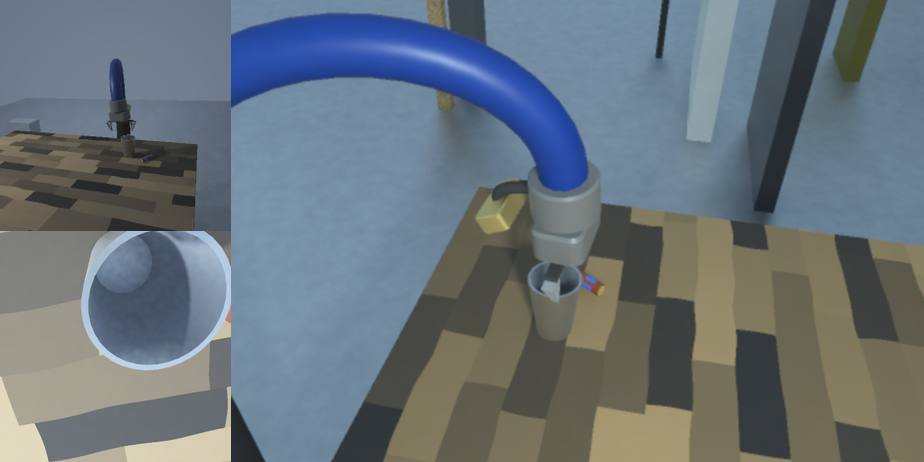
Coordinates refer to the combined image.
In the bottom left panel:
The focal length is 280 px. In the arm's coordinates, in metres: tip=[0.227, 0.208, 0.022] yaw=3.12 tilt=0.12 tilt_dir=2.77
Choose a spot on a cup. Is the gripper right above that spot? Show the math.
Cup: at (155, 296)
Where the gripper would land: (114, 345)
Error right in the picture ≈ 0.035 m
Error up in the picture ≈ 0.008 m
Picture right, in the arm's axes = (cos(yaw), sin(yaw)) = (cos(3.12), sin(3.12)) = (-1.000, 0.022)
Picture up, in the arm's axes = (-sin(yaw), cos(yaw)) = (-0.022, -1.000)
Move = error right × picture right + error up × picture up = 0.035 × (-1.000, 0.022) + 0.008 × (-0.022, -1.000) = (-0.035, -0.007) m
New position = tip + move = (0.227, 0.208) + (-0.035, -0.007) = (0.192, 0.201) m
Length of the move = √((-0.035)² + (-0.007)²) = 0.036 m
Lined up (within 0.02 m)? 0.036 ≥ 0.02, so no
